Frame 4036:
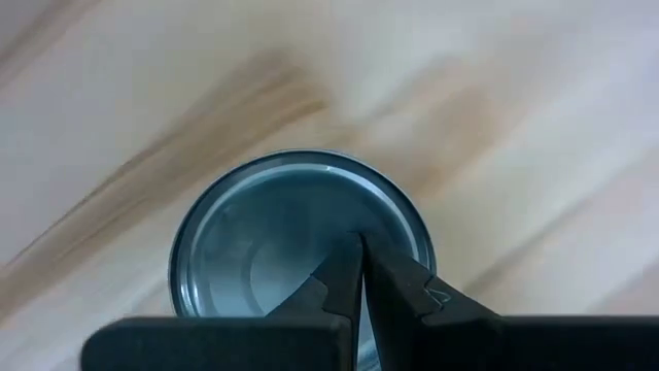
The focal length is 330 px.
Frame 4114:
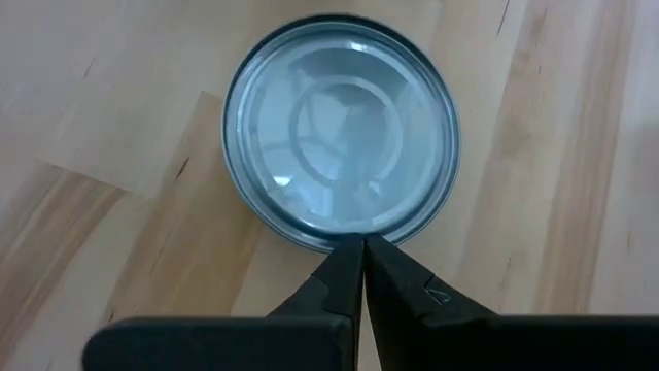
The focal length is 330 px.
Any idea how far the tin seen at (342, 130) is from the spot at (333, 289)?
0.062 meters

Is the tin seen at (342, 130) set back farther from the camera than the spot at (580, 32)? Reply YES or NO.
NO

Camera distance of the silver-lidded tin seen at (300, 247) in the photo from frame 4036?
0.124 meters

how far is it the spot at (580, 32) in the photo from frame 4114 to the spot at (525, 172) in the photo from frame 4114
0.091 meters

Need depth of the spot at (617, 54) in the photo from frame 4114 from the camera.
0.189 meters

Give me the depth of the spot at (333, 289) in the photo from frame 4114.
0.068 meters

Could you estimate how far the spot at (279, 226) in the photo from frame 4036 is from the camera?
0.122 meters

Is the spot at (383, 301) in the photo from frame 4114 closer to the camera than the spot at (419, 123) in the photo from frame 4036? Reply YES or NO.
YES

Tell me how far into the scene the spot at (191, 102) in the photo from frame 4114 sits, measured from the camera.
0.134 meters

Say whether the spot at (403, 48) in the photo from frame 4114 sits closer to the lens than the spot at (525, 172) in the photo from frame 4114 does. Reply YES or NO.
YES

